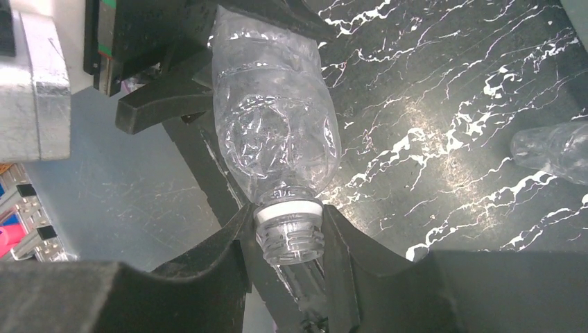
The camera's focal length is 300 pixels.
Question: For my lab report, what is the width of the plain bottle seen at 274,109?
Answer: 0.057 meters

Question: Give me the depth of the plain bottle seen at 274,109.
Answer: 0.134 meters

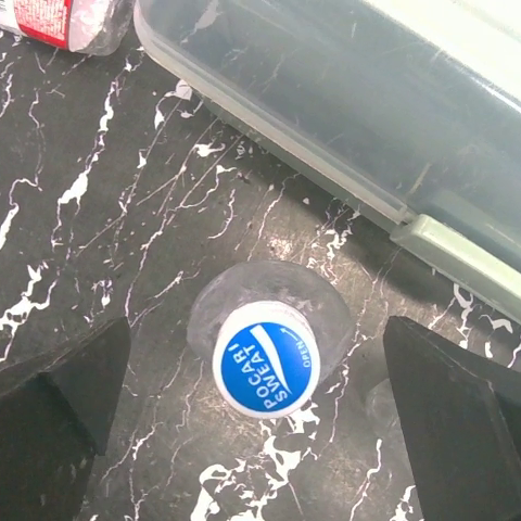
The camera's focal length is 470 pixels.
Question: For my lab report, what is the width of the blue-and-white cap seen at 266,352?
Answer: 0.029 meters

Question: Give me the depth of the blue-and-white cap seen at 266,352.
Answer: 0.125 meters

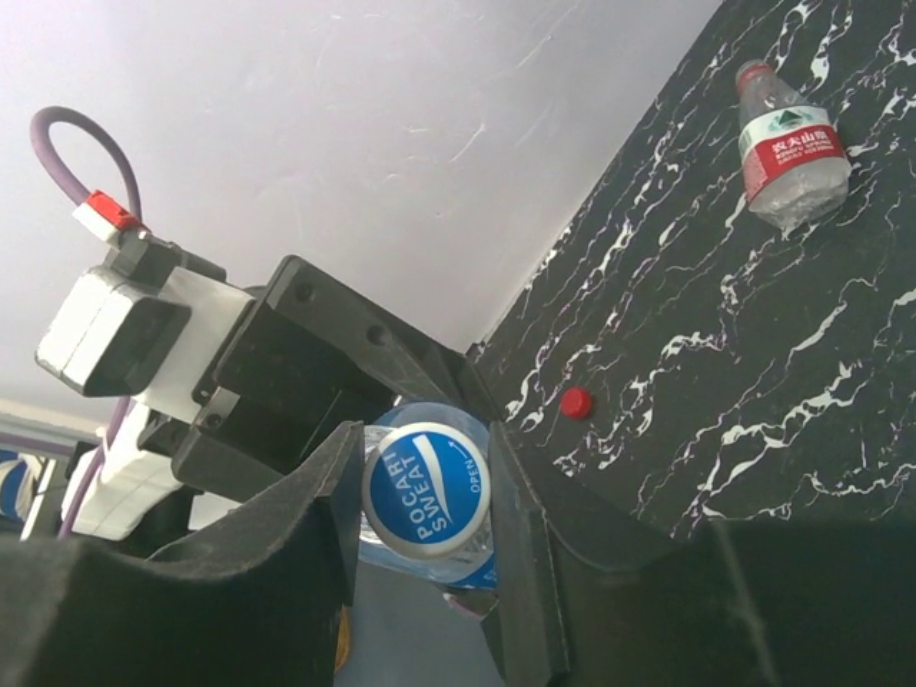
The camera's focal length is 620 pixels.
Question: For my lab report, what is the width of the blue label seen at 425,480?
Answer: 0.023 meters

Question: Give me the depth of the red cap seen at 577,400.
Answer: 0.643 meters

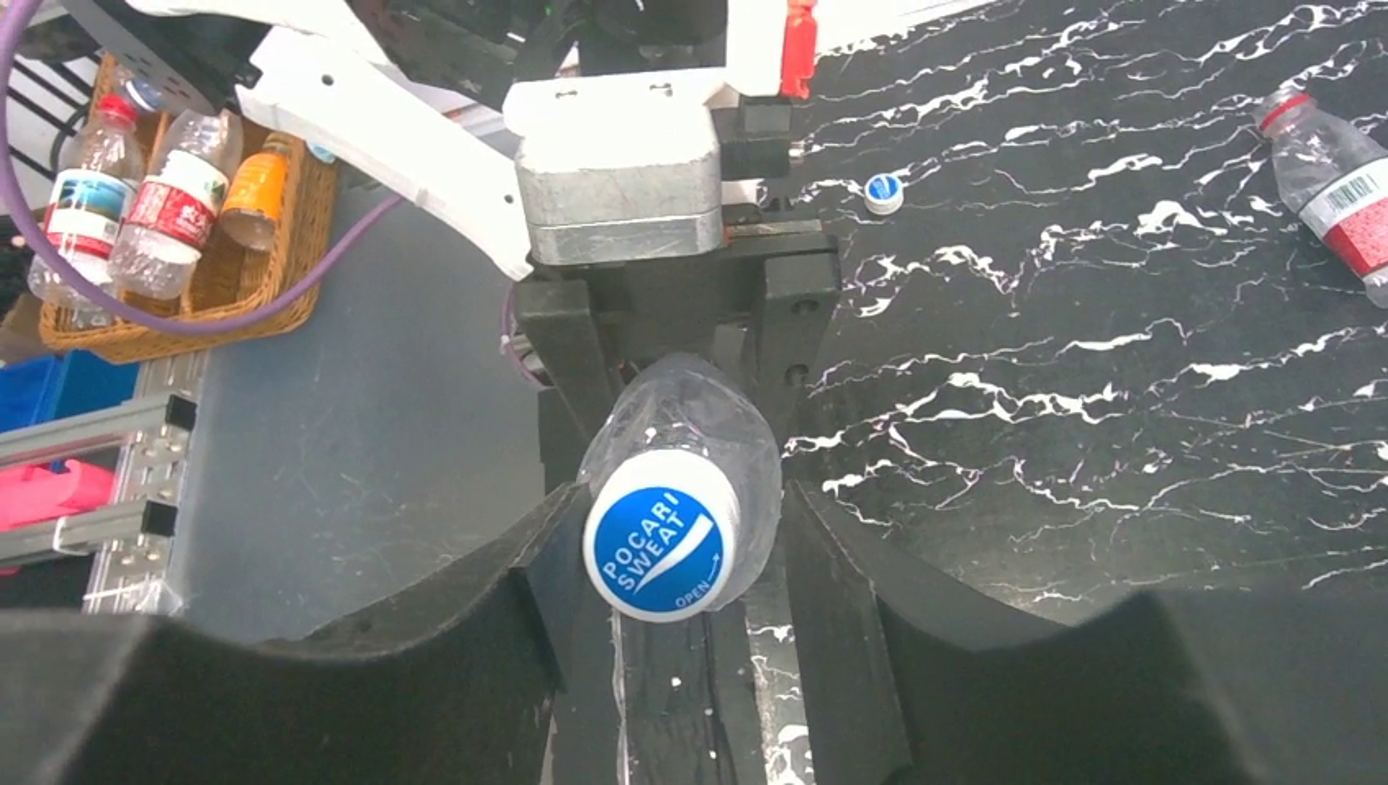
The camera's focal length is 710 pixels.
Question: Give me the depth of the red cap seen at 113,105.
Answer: 0.734 meters

